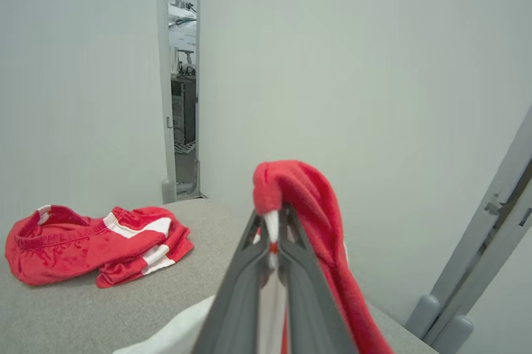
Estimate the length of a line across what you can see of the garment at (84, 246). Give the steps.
True span ≈ 25.6 cm
Opposite edges: (6, 245), (191, 248)
Apparent span = sqrt((191 - 6)^2 + (248 - 245)^2) = 185 px
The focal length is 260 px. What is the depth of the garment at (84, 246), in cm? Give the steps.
Distance = focal length * true span / apparent span = 260 * 25.6 / 185 = 36.0 cm
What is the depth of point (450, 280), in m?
0.522
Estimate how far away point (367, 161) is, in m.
0.593
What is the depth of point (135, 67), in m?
0.707
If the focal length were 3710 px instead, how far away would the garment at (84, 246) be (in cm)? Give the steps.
Distance = focal length * true span / apparent span = 3710 * 25.6 / 185 = 513.4 cm
